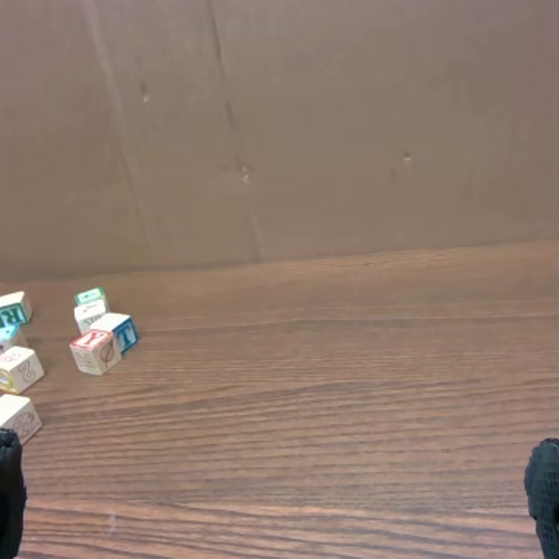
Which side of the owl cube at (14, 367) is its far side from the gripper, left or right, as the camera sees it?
Left
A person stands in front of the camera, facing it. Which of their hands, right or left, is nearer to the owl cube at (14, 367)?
Right
